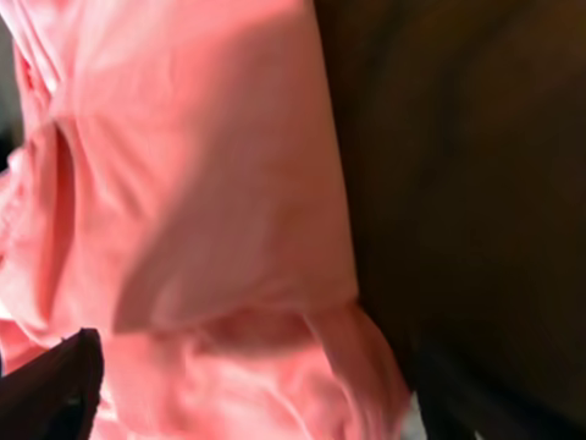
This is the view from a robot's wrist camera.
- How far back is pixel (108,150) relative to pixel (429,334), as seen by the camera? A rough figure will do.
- about 1 inch
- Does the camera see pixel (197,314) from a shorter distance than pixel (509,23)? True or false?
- false
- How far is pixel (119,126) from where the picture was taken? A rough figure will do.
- about 5 inches
